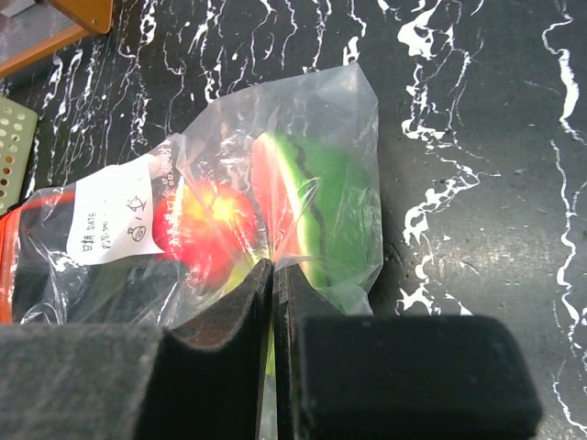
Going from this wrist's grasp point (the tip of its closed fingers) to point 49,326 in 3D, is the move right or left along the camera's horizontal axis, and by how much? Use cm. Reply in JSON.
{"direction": "left", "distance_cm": 1.6}

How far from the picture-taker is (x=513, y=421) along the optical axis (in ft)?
0.096

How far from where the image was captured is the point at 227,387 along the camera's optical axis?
0.062m

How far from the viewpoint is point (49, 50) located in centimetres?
47.1

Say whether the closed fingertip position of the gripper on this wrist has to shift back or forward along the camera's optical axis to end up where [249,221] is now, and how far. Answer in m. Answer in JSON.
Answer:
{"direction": "forward", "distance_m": 0.046}

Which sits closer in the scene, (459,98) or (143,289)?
(143,289)

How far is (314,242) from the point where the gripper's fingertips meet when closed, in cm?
3.1

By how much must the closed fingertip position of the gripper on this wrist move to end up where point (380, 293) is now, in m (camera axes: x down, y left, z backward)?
(0.032, -0.068, -0.103)

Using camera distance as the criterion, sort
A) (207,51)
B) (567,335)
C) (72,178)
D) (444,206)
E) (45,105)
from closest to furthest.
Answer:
(567,335) < (444,206) < (207,51) < (72,178) < (45,105)

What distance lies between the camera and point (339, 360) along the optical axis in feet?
0.115

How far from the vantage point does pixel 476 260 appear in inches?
9.09

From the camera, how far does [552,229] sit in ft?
0.711

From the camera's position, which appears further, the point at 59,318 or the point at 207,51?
the point at 207,51

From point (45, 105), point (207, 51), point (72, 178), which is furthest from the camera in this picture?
point (45, 105)

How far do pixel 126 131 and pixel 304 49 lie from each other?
220mm

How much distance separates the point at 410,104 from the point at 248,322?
23.5 cm

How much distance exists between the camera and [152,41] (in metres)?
0.414

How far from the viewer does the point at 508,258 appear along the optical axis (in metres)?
0.224

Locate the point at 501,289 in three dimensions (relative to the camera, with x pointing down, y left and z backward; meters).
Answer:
(0.041, -0.129, -0.222)

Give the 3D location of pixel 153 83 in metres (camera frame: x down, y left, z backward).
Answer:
(-0.155, 0.156, -0.398)

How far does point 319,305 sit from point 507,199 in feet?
0.631

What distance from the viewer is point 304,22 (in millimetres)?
327

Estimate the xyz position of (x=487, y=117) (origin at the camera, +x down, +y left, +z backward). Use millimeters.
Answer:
(-72, -132, -245)

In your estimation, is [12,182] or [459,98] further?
[12,182]

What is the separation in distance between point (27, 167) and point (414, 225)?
49.5 centimetres

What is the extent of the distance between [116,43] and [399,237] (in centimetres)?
42.2

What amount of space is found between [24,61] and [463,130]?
0.568 metres
